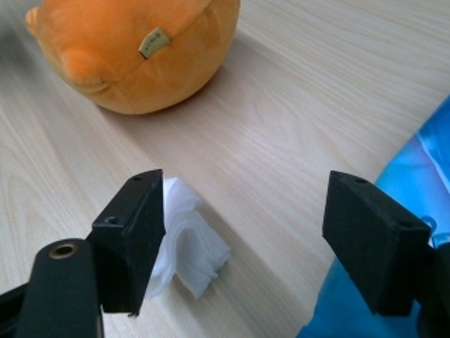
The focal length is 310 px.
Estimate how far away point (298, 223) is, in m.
0.177
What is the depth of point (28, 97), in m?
0.276
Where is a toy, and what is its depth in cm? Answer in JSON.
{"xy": [135, 51], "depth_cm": 17.7}
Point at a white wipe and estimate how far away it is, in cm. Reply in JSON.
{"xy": [193, 257], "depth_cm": 16.4}
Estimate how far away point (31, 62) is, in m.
0.309
